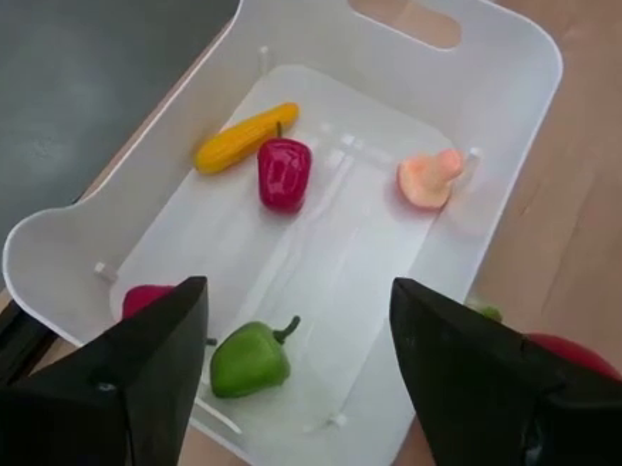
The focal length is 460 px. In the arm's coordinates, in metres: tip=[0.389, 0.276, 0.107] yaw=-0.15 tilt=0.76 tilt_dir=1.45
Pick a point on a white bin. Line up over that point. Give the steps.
White bin: at (514, 111)
Going straight down, the gripper lands at: (292, 354)
Gap right in the picture ≈ 0.097 m
Gap up in the picture ≈ 0.094 m
Picture right, in the arm's axes = (cos(yaw), sin(yaw)) = (cos(-0.15), sin(-0.15)) = (0.989, -0.149)
Picture up, in the arm's axes = (-sin(yaw), cos(yaw)) = (0.149, 0.989)
Move = gap right × picture right + gap up × picture up = 0.097 × (0.989, -0.149) + 0.094 × (0.149, 0.989) = (0.110, 0.079) m
New position = tip + move = (0.389, 0.276) + (0.110, 0.079) = (0.499, 0.355) m
Distance to move = √(0.110² + 0.079²) = 0.135 m
Lined up before moving (within 0.02 m)? 0.135 ≥ 0.02, so no
